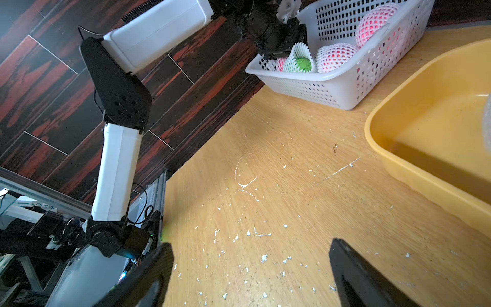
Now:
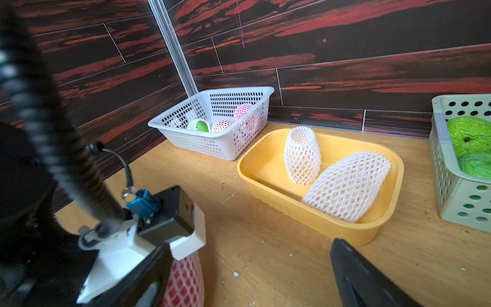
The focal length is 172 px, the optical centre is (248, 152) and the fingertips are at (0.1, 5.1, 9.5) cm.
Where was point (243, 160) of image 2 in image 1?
[377, 115]
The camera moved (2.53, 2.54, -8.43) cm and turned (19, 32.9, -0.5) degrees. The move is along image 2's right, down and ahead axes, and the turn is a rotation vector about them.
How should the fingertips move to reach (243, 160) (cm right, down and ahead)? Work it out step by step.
In image 1: (377, 115)
Lens distortion: small, but non-square pixels can throw off triangulation
Depth by eye ~ 34.6 cm
Right of the camera = (x - centre x) * depth / focal length = (243 - 248) * 34.6 / 172 = -1.0 cm
Down from the camera = (y - centre y) * depth / focal length = (160 - 152) * 34.6 / 172 = 1.6 cm
From the fingertips = (right, down, depth) - fingertips = (-1.0, 1.6, 34.6) - (0.1, 5.1, 9.5) = (-1.1, -3.5, 25.1) cm
Is that point where the fingertips would close? no
